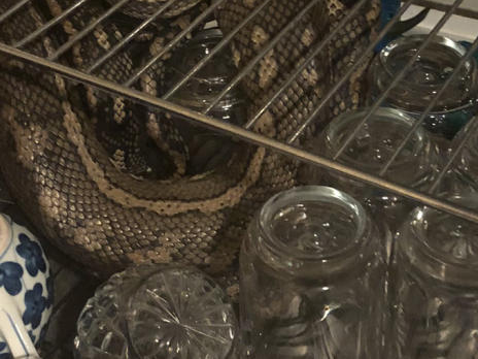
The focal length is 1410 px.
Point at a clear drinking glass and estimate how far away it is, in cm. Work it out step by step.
Location: (157, 317)
Edge pixels: (78, 321), (235, 313)
Size in pixels = √((235 - 78)² + (321 - 313)²) = 157 px
Actual size ≈ 8.0 cm
Distance from the camera = focal length × actual size / size in pixels = 1410 × 8.0 / 157 = 71.8 cm
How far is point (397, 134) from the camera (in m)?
0.76
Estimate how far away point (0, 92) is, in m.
0.84
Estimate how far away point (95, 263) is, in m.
0.82
